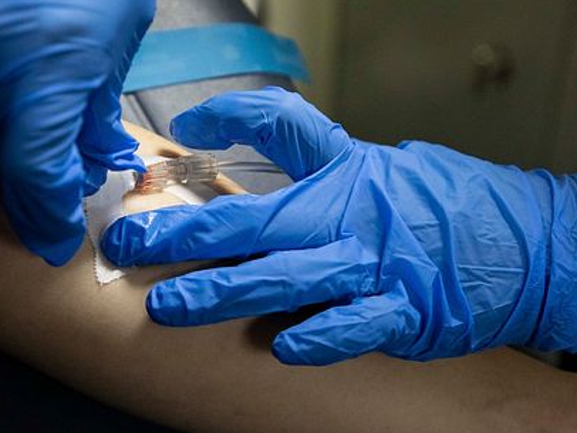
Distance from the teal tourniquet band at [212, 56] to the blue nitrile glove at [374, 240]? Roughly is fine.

About 15 cm, straight-line.

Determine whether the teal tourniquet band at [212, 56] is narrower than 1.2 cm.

nope

